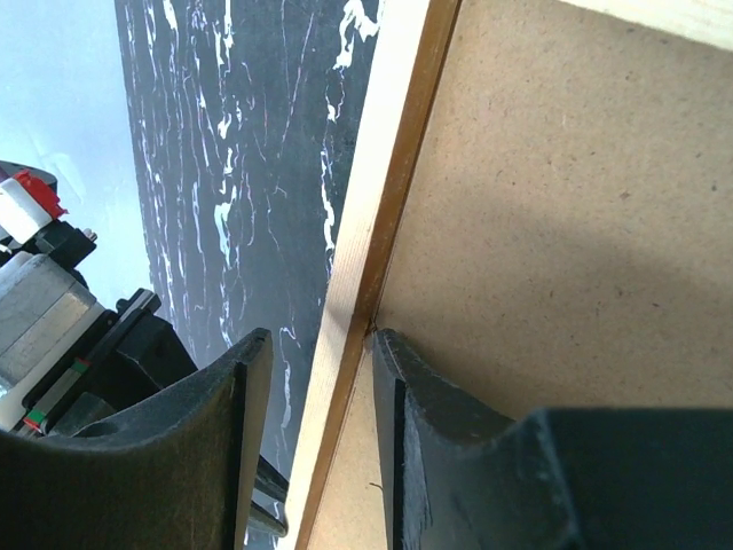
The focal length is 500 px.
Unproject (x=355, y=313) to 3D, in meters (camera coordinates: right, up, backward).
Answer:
(-0.004, -0.012, -0.159)

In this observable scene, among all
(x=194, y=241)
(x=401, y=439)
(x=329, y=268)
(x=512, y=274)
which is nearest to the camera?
(x=401, y=439)

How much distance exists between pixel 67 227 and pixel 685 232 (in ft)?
0.592

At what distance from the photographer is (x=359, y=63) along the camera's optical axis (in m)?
0.155

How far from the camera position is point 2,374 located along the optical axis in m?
0.148

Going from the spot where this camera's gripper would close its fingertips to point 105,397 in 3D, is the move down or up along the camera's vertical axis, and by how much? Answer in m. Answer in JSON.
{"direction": "down", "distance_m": 0.031}

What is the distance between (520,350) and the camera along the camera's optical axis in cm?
11.7

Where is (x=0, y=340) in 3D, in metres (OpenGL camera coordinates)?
(-0.113, -0.020, -0.147)

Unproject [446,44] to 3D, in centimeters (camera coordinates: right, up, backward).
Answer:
(1.8, 5.3, -11.4)

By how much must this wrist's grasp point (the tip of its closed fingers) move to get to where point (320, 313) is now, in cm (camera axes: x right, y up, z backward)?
(-0.6, 0.3, -6.3)

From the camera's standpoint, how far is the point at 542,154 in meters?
0.100

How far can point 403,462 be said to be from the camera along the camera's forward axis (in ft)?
0.276

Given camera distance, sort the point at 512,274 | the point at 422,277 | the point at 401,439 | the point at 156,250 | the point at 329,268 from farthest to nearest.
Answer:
the point at 156,250 > the point at 329,268 > the point at 422,277 > the point at 512,274 > the point at 401,439

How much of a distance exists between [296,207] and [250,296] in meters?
0.089

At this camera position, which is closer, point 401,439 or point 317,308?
point 401,439

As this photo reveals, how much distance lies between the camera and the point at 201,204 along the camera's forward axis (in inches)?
12.83

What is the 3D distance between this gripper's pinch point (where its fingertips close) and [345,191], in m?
0.056

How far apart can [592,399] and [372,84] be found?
0.295 ft

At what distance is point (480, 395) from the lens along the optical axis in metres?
0.132

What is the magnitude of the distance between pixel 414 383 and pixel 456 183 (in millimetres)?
51

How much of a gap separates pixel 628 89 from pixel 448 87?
1.64 inches

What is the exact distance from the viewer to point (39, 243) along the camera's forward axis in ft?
0.548

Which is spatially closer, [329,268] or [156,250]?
[329,268]

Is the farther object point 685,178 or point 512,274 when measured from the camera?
point 512,274

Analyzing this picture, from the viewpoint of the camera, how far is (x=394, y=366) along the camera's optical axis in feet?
0.355

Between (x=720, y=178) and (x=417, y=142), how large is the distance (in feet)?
0.222

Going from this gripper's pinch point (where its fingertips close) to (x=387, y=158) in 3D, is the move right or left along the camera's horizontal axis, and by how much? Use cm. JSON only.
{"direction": "right", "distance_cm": 2.0}
